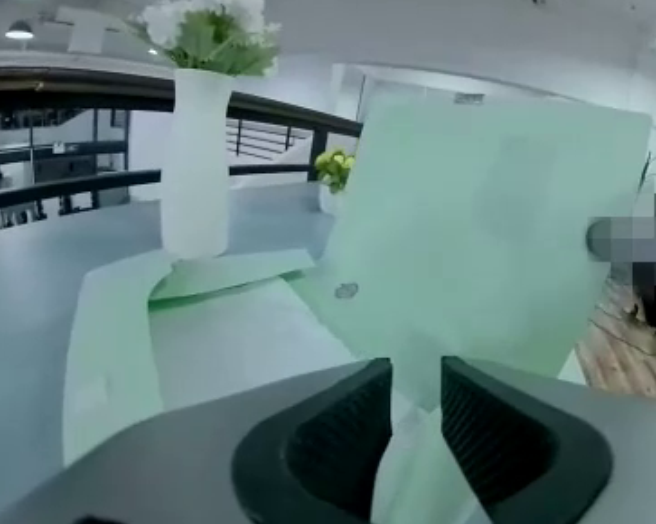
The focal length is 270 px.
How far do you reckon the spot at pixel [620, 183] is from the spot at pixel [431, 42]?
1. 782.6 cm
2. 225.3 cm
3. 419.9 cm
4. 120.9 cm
3
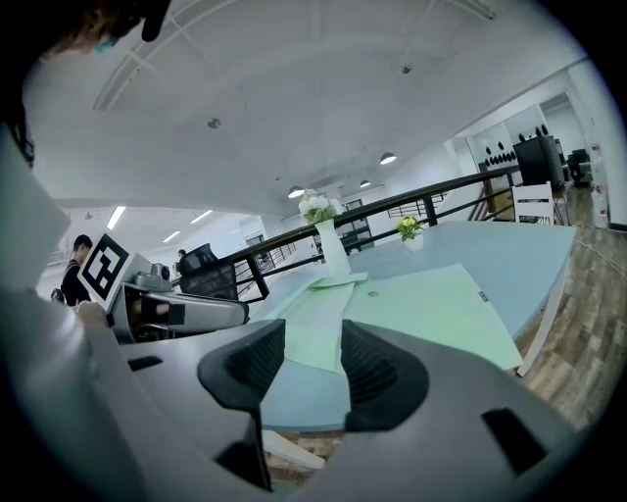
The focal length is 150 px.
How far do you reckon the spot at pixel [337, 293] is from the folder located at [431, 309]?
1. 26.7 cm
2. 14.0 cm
1
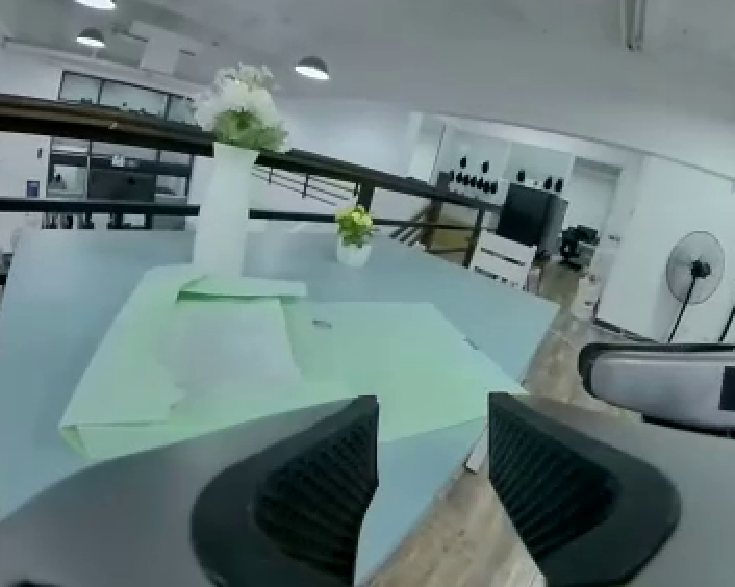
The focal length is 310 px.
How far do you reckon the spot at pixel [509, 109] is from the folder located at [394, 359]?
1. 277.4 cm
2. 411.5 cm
2
